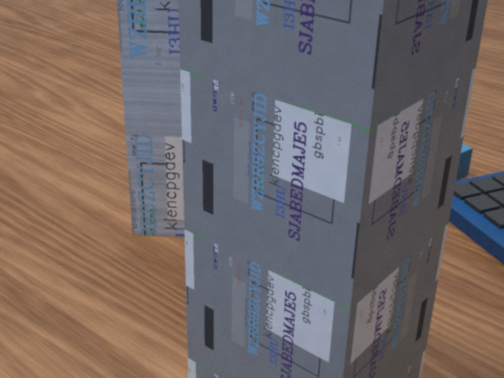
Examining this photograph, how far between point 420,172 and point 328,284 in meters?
0.050

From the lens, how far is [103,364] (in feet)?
1.172

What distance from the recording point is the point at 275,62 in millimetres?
222

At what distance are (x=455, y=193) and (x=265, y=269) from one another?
0.260m

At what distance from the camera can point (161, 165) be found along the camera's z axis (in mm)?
434

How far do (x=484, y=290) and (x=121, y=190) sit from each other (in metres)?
0.249

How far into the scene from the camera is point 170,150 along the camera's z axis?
1.408 feet

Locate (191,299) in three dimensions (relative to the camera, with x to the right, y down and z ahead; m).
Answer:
(-0.024, 0.044, 0.294)

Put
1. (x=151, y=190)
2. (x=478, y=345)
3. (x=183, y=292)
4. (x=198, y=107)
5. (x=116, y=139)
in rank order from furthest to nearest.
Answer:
(x=116, y=139), (x=151, y=190), (x=183, y=292), (x=478, y=345), (x=198, y=107)

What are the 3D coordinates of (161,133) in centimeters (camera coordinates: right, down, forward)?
(-5.2, -3.2, 42.4)

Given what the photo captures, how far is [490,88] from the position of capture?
0.700 metres

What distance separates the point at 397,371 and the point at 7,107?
455 millimetres

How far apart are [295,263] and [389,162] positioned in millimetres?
49

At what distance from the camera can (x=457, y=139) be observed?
0.267 metres

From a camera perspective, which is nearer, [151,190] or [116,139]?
[151,190]

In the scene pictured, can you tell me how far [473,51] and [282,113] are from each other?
7.4cm

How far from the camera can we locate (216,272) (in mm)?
278

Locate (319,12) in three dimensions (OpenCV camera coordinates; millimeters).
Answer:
(19, -49, 205)

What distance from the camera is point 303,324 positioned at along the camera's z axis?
0.257 meters

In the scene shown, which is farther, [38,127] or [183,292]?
[38,127]

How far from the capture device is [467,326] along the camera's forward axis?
389 millimetres

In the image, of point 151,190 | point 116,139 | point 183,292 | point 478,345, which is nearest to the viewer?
point 478,345
